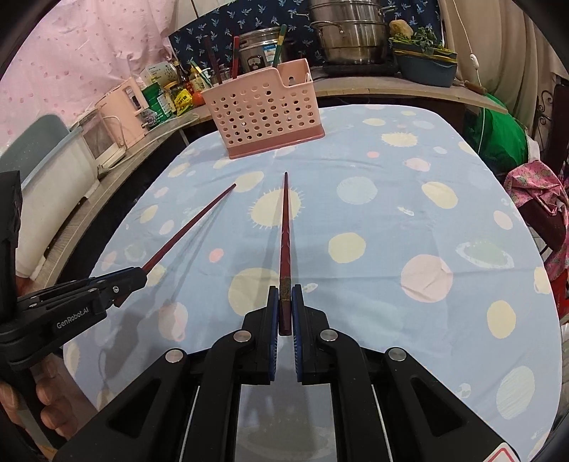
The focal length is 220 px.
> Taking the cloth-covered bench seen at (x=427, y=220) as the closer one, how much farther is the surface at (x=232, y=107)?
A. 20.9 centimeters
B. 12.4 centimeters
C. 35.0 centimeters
B.
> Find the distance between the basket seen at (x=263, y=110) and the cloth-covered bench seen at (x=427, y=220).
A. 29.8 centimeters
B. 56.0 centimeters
A.
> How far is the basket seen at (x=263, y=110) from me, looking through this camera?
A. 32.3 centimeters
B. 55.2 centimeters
A.
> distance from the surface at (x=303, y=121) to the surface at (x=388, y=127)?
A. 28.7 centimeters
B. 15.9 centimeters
B.
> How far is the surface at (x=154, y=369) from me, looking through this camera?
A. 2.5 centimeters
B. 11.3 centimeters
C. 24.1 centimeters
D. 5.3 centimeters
D.
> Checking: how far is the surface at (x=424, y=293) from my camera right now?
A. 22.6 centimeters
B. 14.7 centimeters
B.
